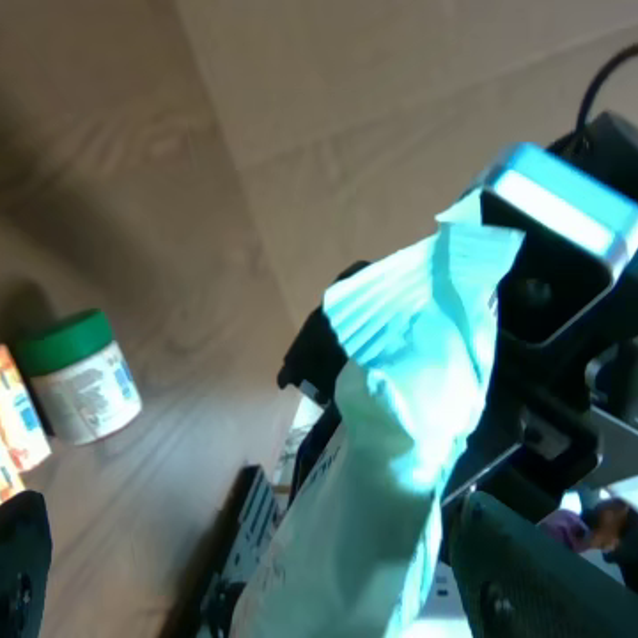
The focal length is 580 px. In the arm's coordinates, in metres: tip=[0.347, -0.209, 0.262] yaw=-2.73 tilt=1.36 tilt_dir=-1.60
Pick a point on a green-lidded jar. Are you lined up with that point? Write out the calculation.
Green-lidded jar: pixel (71, 360)
Where the gripper would land if lowered straight down: left of the image
Gap right in the image ~ 0.160 m
Gap up in the image ~ 0.178 m
Image right, in the arm's axes = (cos(yaw), sin(yaw)) = (cos(-2.73), sin(-2.73)) = (-0.916, -0.400)
Image up, in the arm's axes = (-sin(yaw), cos(yaw)) = (0.400, -0.916)
Move = gap right * image right + gap up * image up = 0.160 * (-0.916, -0.400) + 0.178 * (0.400, -0.916) = (-0.075, -0.227) m
New position = tip + move = (0.347, -0.209) + (-0.075, -0.227) = (0.272, -0.436) m
Distance to move = sqrt((-0.075)**2 + (-0.227)**2) = 0.239 m
Lined up (within 0.02 m)? 0.239 >= 0.02, so no
